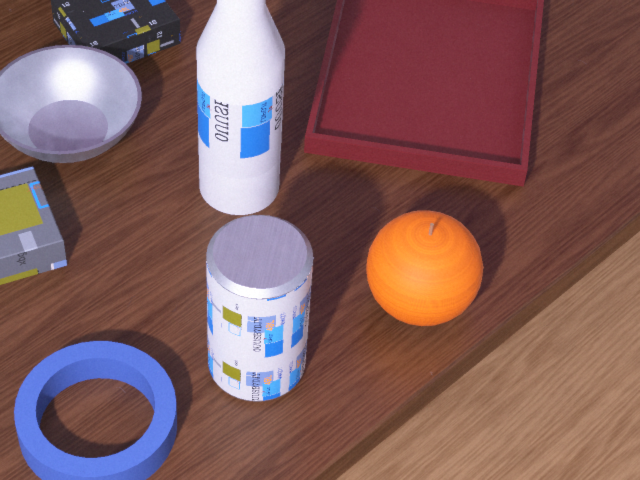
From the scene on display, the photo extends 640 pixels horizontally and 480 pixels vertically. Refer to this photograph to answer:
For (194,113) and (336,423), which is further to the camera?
(194,113)

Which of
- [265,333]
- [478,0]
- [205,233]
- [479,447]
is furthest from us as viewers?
[479,447]

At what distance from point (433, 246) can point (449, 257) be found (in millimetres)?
13

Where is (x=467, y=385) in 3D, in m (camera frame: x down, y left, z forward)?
(0.176, -0.178, 1.751)

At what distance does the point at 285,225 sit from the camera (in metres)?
0.905

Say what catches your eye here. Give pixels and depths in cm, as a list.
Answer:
- can (258,306): 88.0 cm

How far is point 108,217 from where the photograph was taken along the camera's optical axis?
1.061m

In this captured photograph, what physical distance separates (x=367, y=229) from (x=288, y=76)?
0.168m

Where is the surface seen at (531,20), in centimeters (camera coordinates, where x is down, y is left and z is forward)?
(-18.4, -17.8, 121.6)

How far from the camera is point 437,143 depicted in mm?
1120

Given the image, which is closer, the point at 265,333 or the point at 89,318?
the point at 265,333

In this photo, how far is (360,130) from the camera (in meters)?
1.125

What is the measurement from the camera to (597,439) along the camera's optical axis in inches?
67.38

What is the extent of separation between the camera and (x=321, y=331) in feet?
3.298

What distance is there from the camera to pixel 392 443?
1.694 metres

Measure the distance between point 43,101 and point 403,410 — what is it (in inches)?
14.96

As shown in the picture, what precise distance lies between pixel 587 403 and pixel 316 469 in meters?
0.871

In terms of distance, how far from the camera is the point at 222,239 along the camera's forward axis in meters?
0.896
